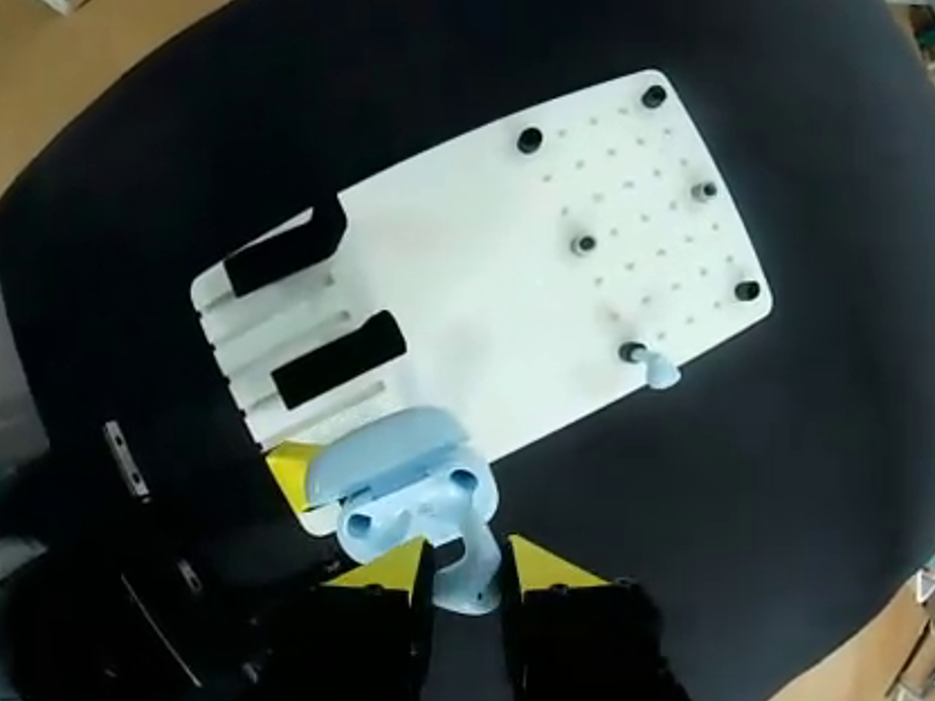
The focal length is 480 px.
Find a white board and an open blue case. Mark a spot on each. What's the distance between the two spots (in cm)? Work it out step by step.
White board: at (518, 250), depth: about 23.3 cm
Open blue case: at (387, 475), depth: about 12.8 cm
Difference across the image: about 9.9 cm
Depth difference = 23.3 - 12.8 = 10.5 cm
Distance = sqrt(difference across the image^2 + depth difference^2) = sqrt(9.9^2 + 10.5^2) = 14.4 cm
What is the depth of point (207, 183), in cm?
22.4
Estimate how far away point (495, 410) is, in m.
0.24
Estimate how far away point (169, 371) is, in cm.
23.3
